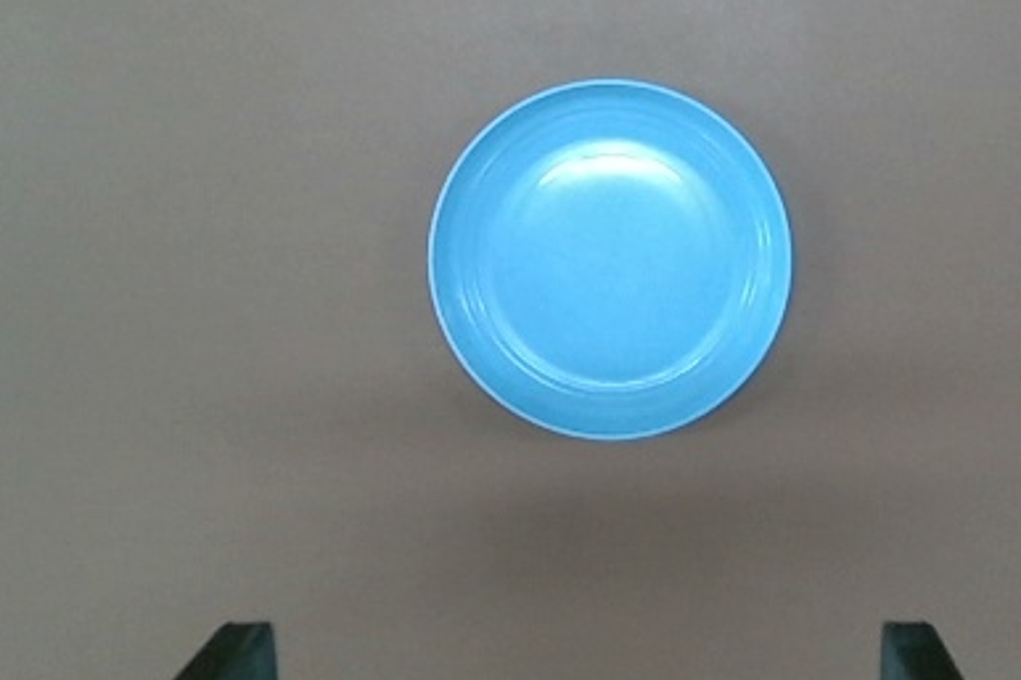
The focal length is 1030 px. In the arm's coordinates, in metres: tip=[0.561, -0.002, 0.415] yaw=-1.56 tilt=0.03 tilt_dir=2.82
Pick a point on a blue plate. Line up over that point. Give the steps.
Blue plate: pixel (614, 260)
Where the gripper would land: (636, 279)
Offset right in the image ≈ -0.012 m
Offset up in the image ≈ 0.011 m
Image right, in the arm's axes = (cos(yaw), sin(yaw)) = (cos(-1.56), sin(-1.56)) = (0.011, -1.000)
Image up, in the arm's axes = (-sin(yaw), cos(yaw)) = (1.000, 0.011)
Move = offset right · image right + offset up · image up = -0.012 · (0.011, -1.000) + 0.011 · (1.000, 0.011) = (0.011, 0.012) m
Target = tip + move = (0.561, -0.002) + (0.011, 0.012) = (0.572, 0.010) m
Distance to move = √(0.011² + 0.012²) = 0.016 m
Already lined up (within 0.02 m)? 0.016 < 0.02, so yes
